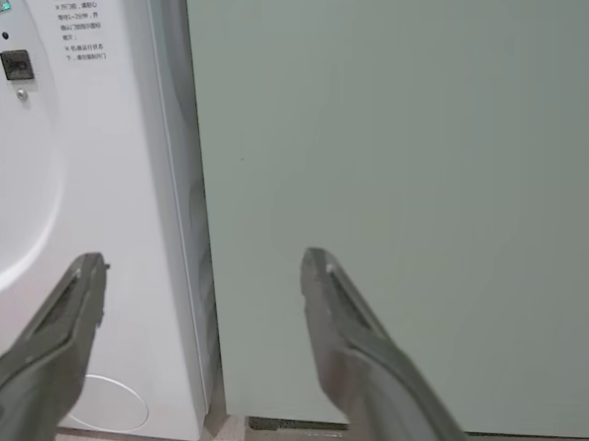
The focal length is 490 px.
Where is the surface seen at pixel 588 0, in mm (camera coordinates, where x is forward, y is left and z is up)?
(313, -173, 131)

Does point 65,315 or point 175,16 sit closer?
point 65,315

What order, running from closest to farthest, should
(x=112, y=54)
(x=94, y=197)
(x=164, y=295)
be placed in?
1. (x=112, y=54)
2. (x=94, y=197)
3. (x=164, y=295)

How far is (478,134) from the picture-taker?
14.21 inches

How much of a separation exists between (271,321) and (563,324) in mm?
249

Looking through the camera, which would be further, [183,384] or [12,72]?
[183,384]

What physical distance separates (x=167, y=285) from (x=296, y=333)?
0.429 ft

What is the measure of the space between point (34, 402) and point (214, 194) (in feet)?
1.056

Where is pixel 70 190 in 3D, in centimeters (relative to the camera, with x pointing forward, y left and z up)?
(37.4, 18.4, 2.3)

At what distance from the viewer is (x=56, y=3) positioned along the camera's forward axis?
0.944ft

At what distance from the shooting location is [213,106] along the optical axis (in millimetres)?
341

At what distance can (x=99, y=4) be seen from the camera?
290mm

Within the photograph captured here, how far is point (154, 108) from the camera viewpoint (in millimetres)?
342

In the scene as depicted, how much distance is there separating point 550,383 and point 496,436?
168 mm

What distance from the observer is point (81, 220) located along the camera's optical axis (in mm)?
392

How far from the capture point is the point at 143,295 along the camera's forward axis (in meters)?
0.441

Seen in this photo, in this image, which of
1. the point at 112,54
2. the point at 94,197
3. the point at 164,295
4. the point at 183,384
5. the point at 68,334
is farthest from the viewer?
the point at 183,384

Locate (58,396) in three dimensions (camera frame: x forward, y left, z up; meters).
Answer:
(0.072, 0.037, -0.028)

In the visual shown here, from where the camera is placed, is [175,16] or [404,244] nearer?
[175,16]

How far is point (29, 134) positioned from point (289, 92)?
8.48 inches

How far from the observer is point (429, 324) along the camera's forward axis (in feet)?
1.535

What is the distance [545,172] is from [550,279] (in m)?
0.104

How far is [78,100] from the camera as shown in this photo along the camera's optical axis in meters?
0.328
